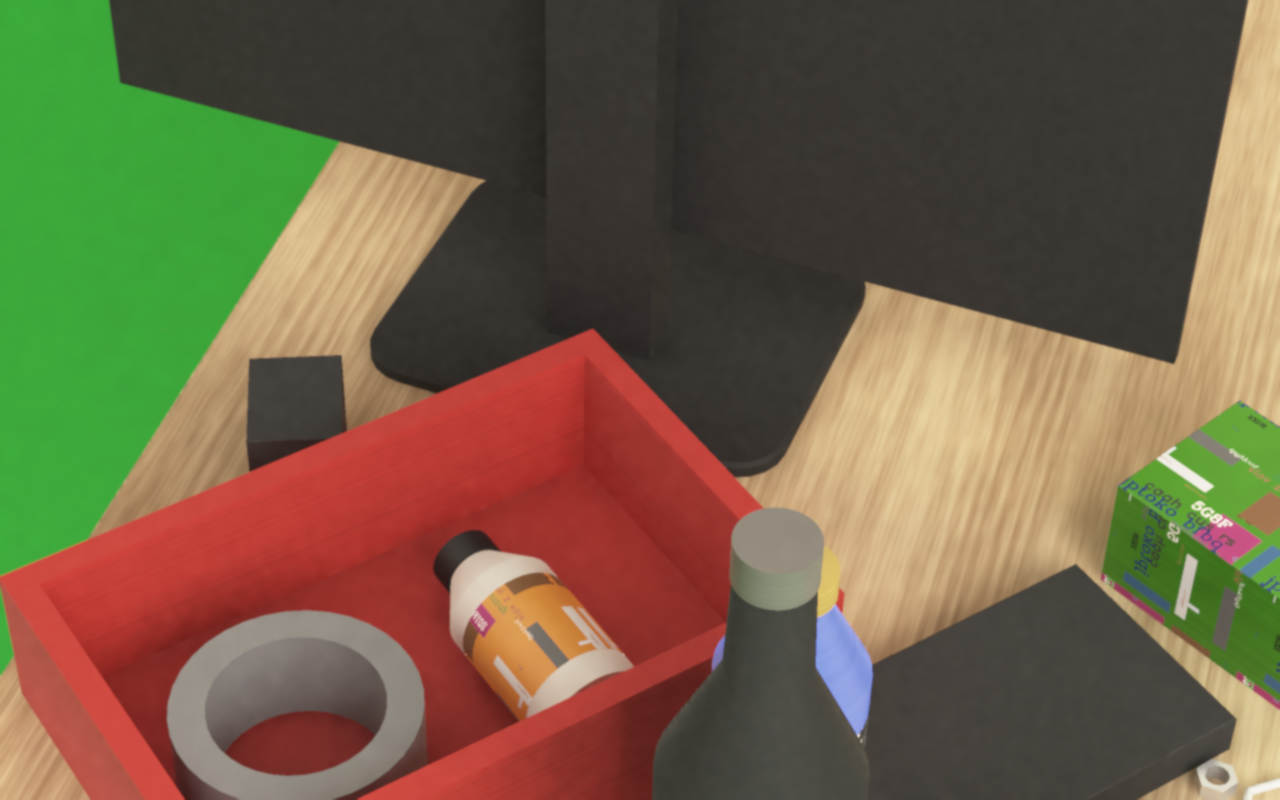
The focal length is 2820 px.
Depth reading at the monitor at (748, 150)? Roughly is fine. 4 feet
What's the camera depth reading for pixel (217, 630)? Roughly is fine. 4 feet
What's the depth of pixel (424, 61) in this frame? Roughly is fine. 4 feet
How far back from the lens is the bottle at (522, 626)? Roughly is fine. 4 feet
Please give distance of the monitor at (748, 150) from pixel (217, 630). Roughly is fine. 1 foot
